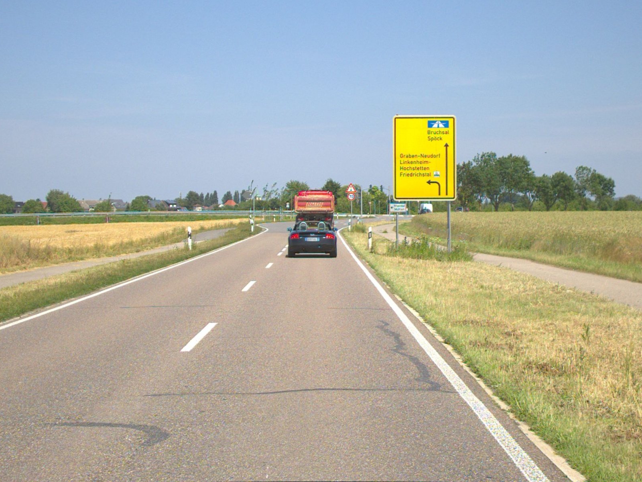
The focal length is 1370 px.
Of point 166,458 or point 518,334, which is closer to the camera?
point 166,458

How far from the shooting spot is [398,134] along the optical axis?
4901 centimetres

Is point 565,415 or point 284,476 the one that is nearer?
point 284,476

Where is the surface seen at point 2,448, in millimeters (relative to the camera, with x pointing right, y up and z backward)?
(-2102, -1363, -9082)

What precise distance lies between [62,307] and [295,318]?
17.6ft

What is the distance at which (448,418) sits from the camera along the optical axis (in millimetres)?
10354

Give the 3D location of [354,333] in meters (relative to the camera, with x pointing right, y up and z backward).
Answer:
(0.43, -1.18, -17.77)

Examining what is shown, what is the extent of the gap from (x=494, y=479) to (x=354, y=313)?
13440 millimetres

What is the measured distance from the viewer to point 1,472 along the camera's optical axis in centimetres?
832

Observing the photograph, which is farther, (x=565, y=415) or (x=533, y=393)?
(x=533, y=393)

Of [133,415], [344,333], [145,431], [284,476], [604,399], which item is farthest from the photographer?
[344,333]

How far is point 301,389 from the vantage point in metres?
12.0

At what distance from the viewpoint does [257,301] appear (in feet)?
78.6

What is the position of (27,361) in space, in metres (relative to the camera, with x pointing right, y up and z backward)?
(-3.10, -1.26, -14.51)

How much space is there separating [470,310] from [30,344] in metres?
7.67

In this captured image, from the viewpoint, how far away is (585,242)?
178ft

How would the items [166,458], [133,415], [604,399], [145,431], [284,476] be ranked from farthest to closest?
[604,399], [133,415], [145,431], [166,458], [284,476]

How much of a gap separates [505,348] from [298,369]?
2.95 m

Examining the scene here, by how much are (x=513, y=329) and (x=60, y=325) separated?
633cm

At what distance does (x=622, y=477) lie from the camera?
7905mm

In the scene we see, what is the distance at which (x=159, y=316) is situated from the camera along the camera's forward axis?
20857 millimetres

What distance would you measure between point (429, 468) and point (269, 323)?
10.9 m

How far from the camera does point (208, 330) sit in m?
18.2
